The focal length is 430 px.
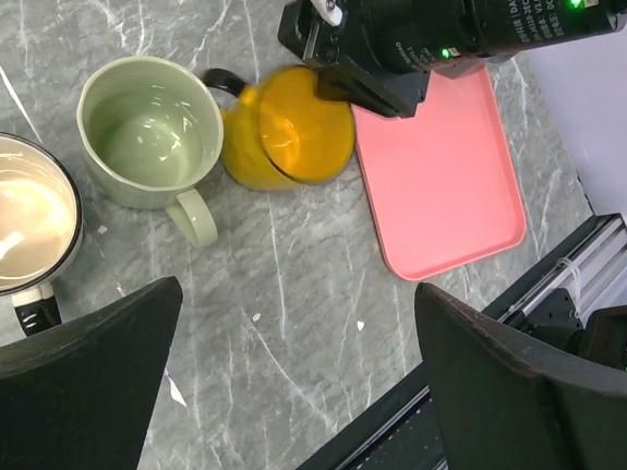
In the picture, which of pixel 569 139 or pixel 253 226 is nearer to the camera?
pixel 253 226

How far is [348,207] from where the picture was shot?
1.404 ft

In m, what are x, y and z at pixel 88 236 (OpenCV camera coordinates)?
(-0.170, 0.001, 0.320)

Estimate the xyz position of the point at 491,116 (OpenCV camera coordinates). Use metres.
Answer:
(0.224, -0.150, 0.537)

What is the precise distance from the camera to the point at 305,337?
1.276 feet

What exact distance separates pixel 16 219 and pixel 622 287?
2.449ft

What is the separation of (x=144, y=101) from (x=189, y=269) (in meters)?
0.134

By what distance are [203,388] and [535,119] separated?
1.789 feet

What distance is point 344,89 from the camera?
0.292 m

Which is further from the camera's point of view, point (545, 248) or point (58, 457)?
point (545, 248)

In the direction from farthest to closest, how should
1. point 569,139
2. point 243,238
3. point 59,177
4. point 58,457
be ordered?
1. point 569,139
2. point 243,238
3. point 59,177
4. point 58,457

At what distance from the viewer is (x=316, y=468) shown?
380 millimetres

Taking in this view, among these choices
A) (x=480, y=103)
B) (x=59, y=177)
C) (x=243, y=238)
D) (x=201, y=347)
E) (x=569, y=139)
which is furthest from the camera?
(x=569, y=139)

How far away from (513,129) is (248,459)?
1.646ft

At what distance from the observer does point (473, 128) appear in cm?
52.4

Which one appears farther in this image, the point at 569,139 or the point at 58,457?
the point at 569,139

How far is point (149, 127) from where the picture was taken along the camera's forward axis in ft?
1.149

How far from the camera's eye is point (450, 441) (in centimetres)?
10.9

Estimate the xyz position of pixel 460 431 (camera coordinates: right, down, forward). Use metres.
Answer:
(0.036, 0.048, 0.103)

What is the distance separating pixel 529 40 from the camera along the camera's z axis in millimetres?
181

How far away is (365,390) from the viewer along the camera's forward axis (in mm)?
410

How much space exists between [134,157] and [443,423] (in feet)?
1.014
